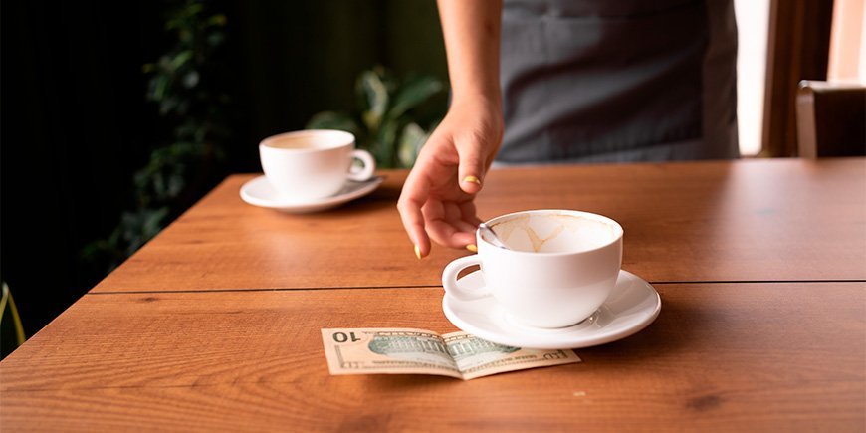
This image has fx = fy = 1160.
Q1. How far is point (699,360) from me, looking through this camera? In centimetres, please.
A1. The depth is 78.4 cm.

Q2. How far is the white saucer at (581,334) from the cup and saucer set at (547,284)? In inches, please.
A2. My estimate is 1.8 in.

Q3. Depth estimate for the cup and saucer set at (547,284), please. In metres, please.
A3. Estimated at 0.780 m.

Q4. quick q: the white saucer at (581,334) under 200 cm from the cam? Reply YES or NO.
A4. YES

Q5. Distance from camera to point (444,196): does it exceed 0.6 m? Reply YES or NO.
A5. YES

